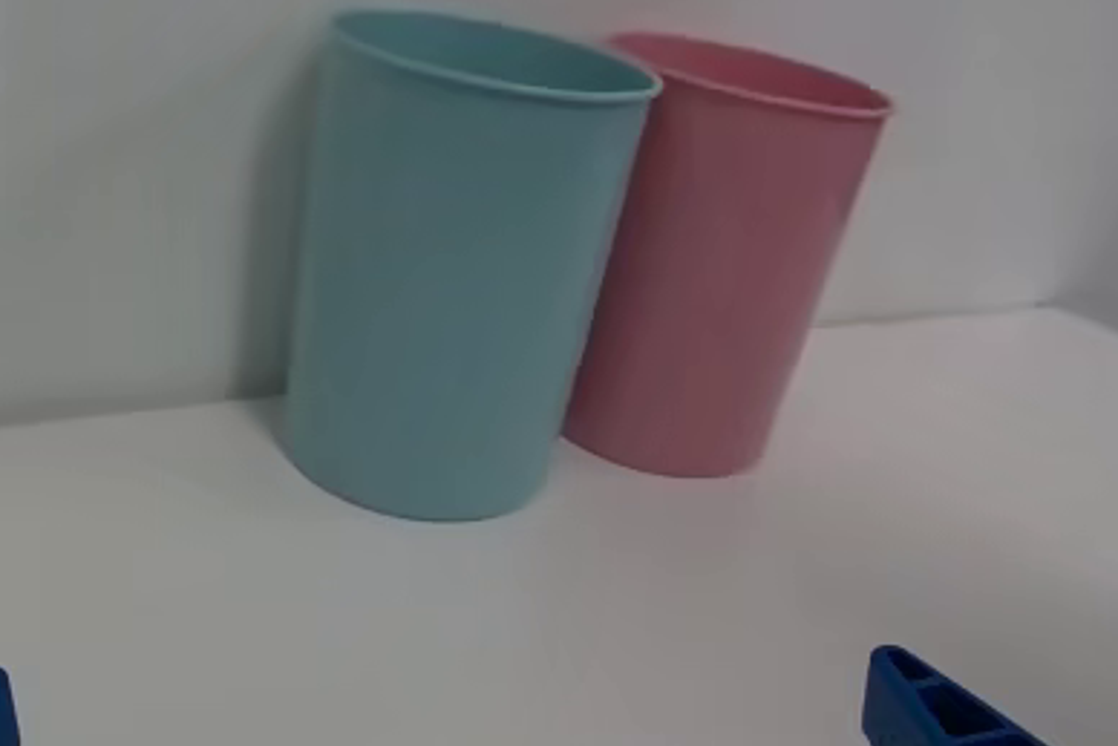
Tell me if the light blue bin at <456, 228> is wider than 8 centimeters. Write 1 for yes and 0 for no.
1
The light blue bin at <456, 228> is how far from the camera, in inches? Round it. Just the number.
20
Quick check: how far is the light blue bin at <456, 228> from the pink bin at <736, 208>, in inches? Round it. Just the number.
7
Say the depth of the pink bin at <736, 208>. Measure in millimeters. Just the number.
587
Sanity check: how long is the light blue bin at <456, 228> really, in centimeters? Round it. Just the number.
26
